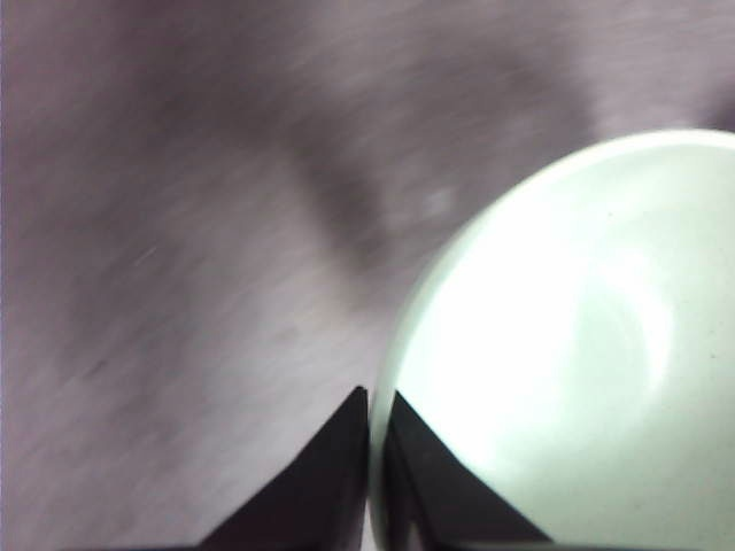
In camera coordinates, pixel column 624, row 424 has a depth of 16.9 centimetres.
Pixel column 265, row 425 appears at a camera distance of 21.8 centimetres.
In terms of distance to the camera, between pixel column 316, row 442 and pixel column 706, row 351 the larger belongs to pixel column 706, row 351.
